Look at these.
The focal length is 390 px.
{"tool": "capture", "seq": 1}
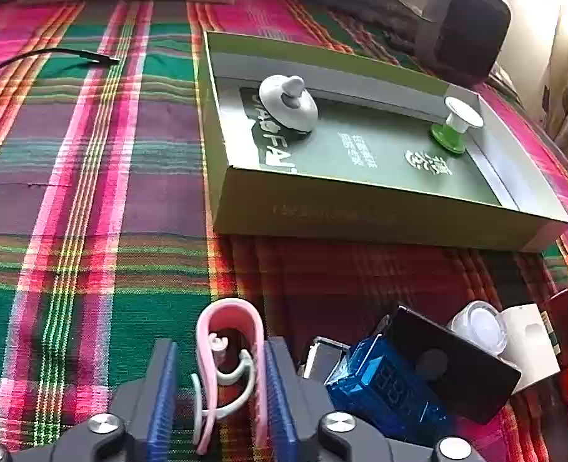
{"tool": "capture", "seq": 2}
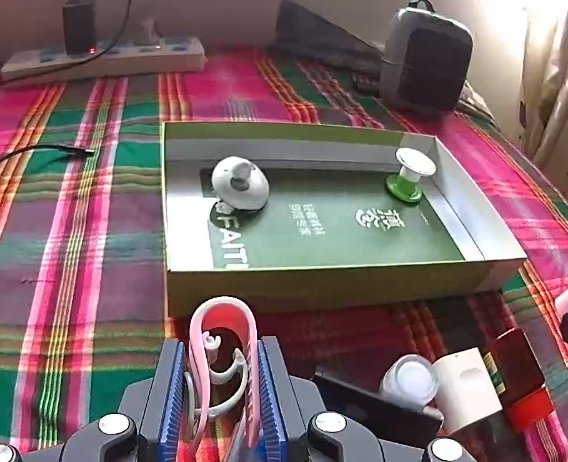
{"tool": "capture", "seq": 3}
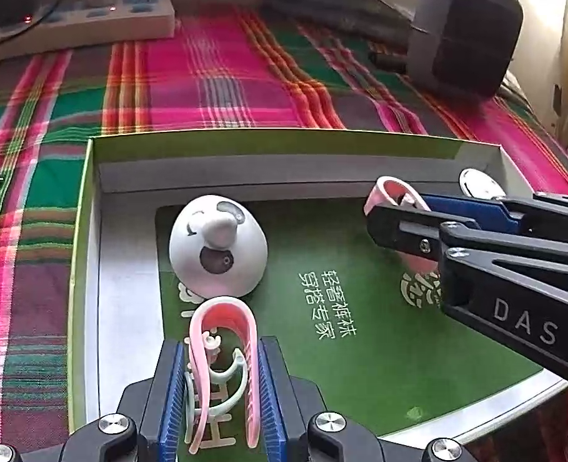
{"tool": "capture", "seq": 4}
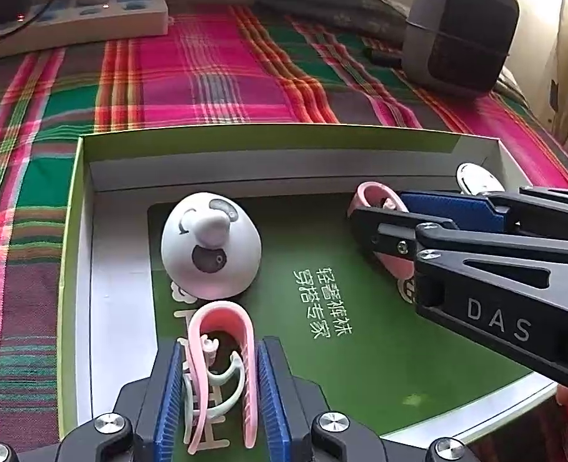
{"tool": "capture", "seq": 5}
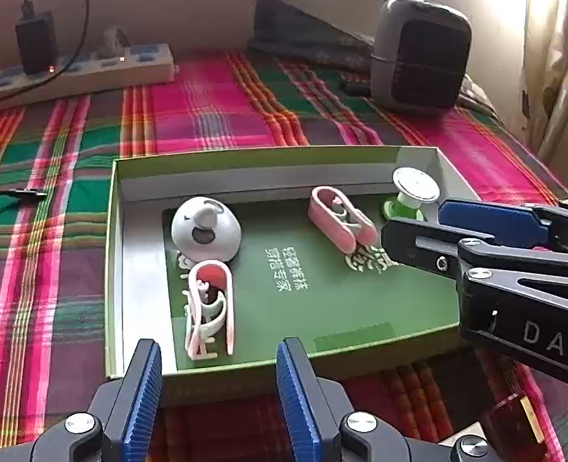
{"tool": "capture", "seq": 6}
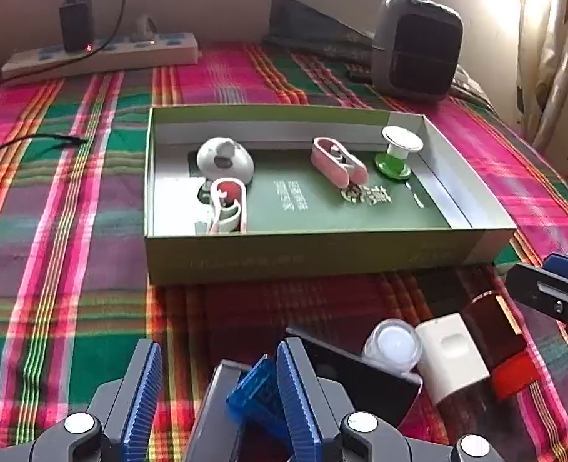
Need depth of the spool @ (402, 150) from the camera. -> 0.292 m
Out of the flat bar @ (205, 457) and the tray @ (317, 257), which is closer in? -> the flat bar
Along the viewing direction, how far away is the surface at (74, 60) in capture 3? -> 0.263 m
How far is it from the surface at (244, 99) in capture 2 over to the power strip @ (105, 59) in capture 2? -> 0.178 m
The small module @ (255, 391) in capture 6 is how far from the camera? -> 0.140 m
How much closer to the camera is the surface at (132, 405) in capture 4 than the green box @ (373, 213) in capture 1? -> 0.087 m
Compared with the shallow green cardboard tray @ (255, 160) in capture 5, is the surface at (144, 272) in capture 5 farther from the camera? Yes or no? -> no
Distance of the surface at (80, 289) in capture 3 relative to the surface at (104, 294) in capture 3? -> 0.030 m
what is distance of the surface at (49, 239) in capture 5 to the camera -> 0.209 m
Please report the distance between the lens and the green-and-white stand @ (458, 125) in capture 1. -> 0.265 m
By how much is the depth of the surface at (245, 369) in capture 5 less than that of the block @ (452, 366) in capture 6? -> 0.028 m
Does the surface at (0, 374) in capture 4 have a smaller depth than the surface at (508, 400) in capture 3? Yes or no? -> yes
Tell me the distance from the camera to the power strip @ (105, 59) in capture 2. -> 0.389 m
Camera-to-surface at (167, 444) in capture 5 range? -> 0.142 m
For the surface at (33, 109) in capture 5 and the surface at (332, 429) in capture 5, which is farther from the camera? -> the surface at (33, 109) in capture 5
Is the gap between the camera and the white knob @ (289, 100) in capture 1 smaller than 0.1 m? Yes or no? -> no
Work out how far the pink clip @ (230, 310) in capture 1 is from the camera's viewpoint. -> 0.123 m
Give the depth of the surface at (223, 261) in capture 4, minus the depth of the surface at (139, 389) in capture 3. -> 0.054 m
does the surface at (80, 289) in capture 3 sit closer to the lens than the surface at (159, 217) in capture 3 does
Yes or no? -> yes
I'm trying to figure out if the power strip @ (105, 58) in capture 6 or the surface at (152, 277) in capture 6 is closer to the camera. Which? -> the surface at (152, 277) in capture 6
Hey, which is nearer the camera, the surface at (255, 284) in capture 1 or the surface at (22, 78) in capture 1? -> the surface at (255, 284) in capture 1
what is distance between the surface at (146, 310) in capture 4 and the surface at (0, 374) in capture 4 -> 0.063 m
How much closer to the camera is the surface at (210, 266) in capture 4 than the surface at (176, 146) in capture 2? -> 0.141 m
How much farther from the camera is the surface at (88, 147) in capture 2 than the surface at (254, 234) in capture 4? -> 0.130 m
